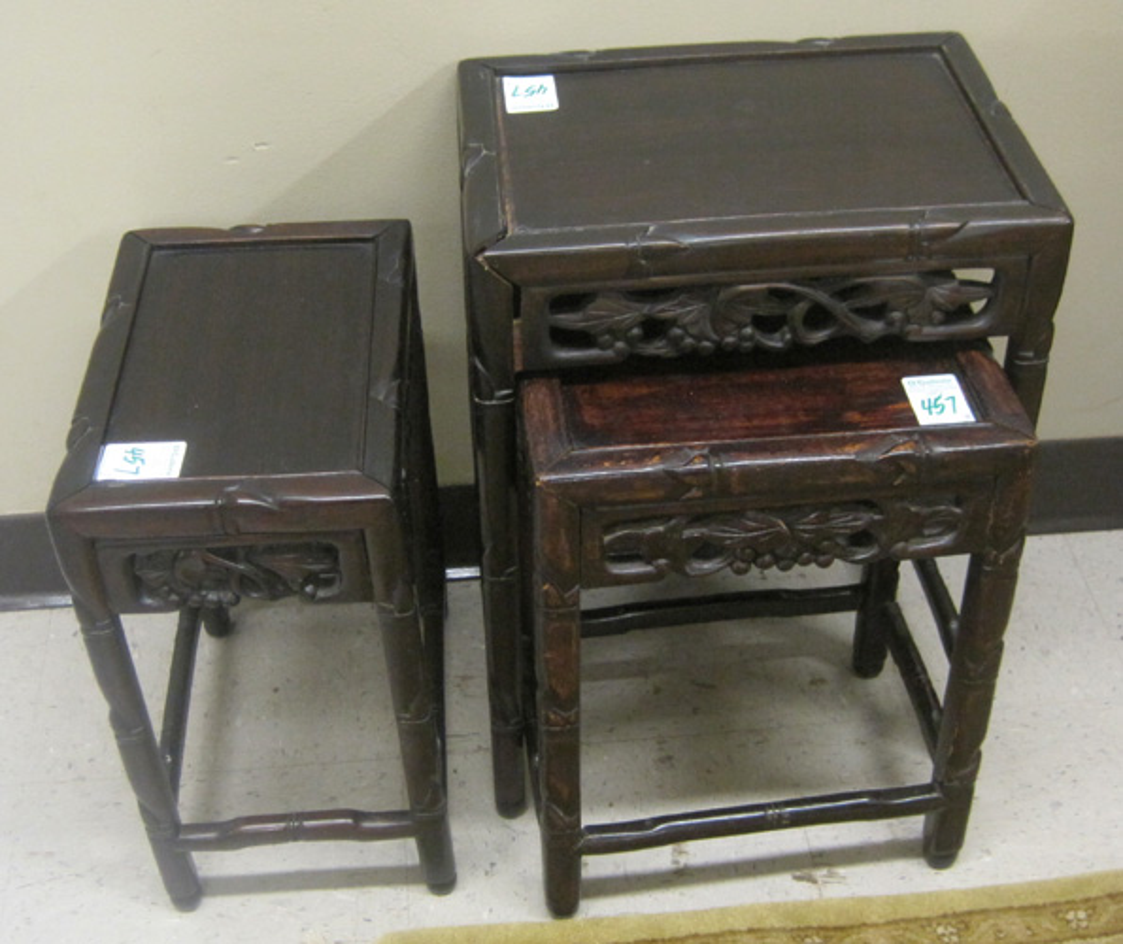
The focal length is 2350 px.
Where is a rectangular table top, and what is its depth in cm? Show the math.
Pixel: (738, 148)
Edge pixels: (467, 165), (1022, 136)
Size in the image = √((1022 − 467)² + (165 − 136)²) = 556 px
Real size ≈ 42.4 cm
Distance from the camera = focal length × real size ÷ size in the image = 2350 × 42.4 ÷ 556 = 179.2 cm
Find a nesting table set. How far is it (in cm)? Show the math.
Pixel: (608, 412)
Edge pixels: (72, 586), (1061, 261)
Size in the image = √((1061 − 72)² + (586 − 261)²) = 1041 px
Real size ≈ 78.0 cm
Distance from the camera = focal length × real size ÷ size in the image = 2350 × 78.0 ÷ 1041 = 176.1 cm
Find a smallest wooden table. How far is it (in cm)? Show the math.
Pixel: (259, 493)
Edge pixels: (248, 227), (276, 839)
Size in the image = √((276 − 248)² + (839 − 227)²) = 613 px
Real size ≈ 46.8 cm
Distance from the camera = focal length × real size ÷ size in the image = 2350 × 46.8 ÷ 613 = 179.4 cm
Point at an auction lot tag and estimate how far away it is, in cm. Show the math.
Pixel: (140, 461)
Edge pixels: (99, 465), (185, 454)
Size in the image = √((185 − 99)² + (465 − 454)²) = 87 px
Real size ≈ 6.5 cm
Distance from the camera = focal length × real size ÷ size in the image = 2350 × 6.5 ÷ 87 = 175.6 cm
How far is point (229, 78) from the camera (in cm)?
194.0
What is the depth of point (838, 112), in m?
1.830
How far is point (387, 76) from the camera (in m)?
1.948
